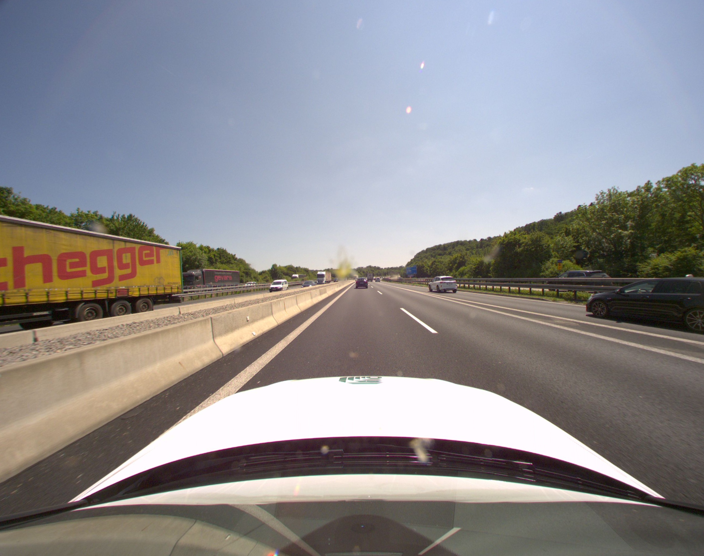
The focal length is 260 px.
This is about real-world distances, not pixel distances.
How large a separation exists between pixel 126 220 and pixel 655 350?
6600 centimetres

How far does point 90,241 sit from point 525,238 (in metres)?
54.2

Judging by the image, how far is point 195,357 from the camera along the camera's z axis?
4.57 meters

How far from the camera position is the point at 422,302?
653 inches

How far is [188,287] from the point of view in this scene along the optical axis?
17.4 m

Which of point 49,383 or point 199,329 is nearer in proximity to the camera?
point 49,383

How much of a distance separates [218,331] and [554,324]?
950cm

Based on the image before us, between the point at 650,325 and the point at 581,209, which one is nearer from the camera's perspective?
the point at 650,325

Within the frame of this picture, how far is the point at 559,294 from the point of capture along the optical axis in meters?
17.5

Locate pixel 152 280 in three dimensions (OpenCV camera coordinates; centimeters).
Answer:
(-1111, 20, 1429)

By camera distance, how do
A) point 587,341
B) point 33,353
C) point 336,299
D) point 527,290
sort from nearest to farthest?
point 33,353 < point 587,341 < point 336,299 < point 527,290

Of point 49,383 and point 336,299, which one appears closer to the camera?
point 49,383

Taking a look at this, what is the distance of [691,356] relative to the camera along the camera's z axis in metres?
4.82

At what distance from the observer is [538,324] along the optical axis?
8399mm

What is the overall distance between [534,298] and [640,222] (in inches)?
1693

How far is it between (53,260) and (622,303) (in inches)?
790

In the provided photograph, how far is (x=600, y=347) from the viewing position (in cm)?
554

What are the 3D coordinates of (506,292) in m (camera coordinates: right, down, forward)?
(13.00, 1.40, 22.90)

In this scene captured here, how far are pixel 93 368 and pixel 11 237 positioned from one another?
33.8ft

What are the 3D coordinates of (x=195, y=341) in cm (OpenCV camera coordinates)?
(-289, 115, 470)

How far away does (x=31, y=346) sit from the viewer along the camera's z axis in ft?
13.9

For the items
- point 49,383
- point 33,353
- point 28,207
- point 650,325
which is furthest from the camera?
point 28,207

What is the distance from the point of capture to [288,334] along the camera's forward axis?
7.33 m
